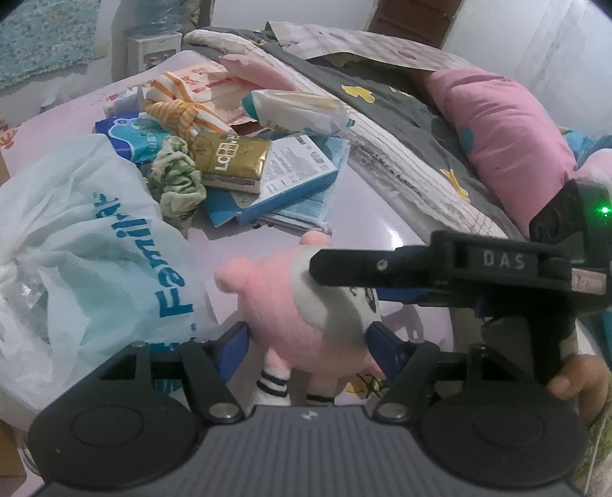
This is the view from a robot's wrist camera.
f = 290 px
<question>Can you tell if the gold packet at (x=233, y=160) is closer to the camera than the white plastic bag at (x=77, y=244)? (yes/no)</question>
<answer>No.</answer>
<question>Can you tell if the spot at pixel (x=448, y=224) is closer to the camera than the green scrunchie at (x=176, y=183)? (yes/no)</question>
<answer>No.</answer>
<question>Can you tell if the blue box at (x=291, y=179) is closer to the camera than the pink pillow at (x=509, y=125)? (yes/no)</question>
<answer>Yes.</answer>
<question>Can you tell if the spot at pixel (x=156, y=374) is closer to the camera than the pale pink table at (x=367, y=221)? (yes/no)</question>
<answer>Yes.</answer>
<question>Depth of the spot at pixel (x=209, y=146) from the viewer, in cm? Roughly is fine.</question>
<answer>Roughly 23 centimetres.</answer>
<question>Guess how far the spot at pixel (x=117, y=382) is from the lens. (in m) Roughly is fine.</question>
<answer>Roughly 0.06 metres.</answer>
